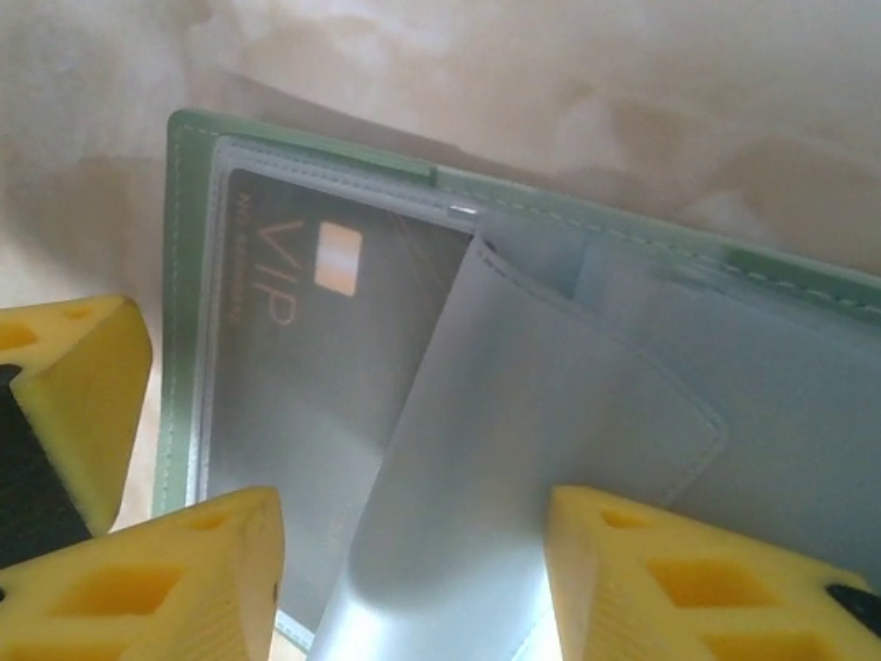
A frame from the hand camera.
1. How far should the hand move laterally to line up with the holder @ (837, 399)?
About 1.9 in to the right, I think.
